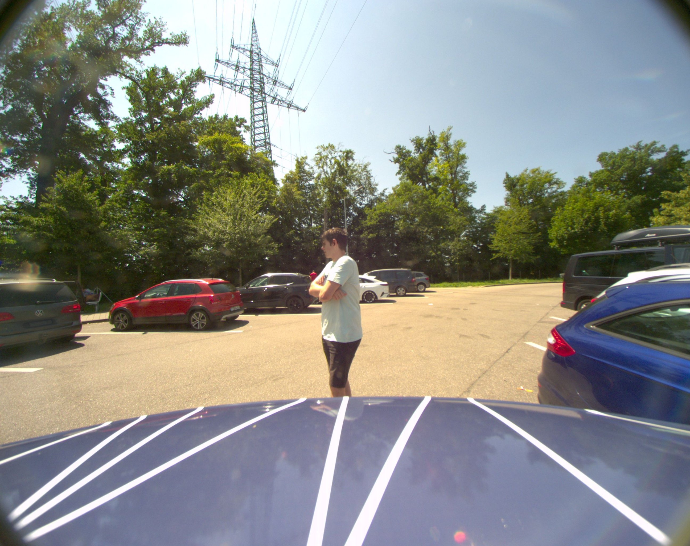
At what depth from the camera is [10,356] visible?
551cm

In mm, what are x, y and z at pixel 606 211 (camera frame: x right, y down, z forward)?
(25738, -6306, 23943)

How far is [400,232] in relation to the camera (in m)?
28.1

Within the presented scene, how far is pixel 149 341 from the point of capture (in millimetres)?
6506

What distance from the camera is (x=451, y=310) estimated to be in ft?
32.4

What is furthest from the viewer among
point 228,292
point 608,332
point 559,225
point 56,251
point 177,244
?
point 559,225

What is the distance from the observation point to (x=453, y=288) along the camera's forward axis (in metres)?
20.3

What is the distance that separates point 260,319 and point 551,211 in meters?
48.6

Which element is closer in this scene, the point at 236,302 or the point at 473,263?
the point at 236,302

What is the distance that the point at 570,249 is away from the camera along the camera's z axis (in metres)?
25.7

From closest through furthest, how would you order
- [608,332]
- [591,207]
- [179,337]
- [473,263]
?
[608,332] → [179,337] → [591,207] → [473,263]

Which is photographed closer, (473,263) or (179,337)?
(179,337)

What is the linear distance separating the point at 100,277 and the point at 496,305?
26.1m

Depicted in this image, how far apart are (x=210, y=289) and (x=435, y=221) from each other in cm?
2657

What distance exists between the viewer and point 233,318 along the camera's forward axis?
7.42m

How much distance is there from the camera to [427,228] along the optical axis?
26634 millimetres

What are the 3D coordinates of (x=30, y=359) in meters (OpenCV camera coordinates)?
(-6.82, 1.81, 5.23)

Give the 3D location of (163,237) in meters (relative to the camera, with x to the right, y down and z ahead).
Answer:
(-14.90, -3.05, 19.71)

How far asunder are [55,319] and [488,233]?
41.0m

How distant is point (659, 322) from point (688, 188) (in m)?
22.5

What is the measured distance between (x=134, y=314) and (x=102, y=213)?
923cm

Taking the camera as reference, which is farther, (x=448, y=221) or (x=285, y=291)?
(x=448, y=221)

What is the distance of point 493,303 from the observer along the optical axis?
11.6 meters
